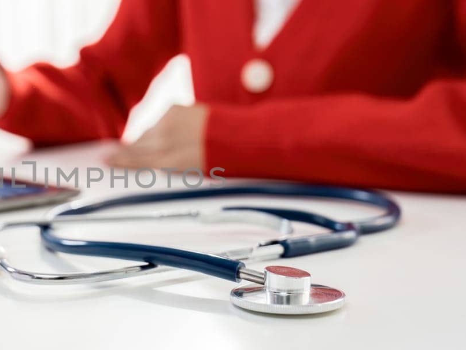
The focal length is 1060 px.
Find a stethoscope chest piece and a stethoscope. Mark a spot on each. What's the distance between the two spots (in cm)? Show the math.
Stethoscope chest piece: pixel (287, 294), depth: about 42.2 cm
Stethoscope: pixel (217, 265), depth: about 44.0 cm
Gap across the image: about 2.8 cm
Depth gap = 44.0 - 42.2 = 1.8 cm
Straight-line distance = sqrt(gap across the image^2 + depth gap^2) = sqrt(2.8^2 + 1.8^2) = 3.3 cm
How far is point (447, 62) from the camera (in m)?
0.877
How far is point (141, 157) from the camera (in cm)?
81.7
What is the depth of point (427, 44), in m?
0.848
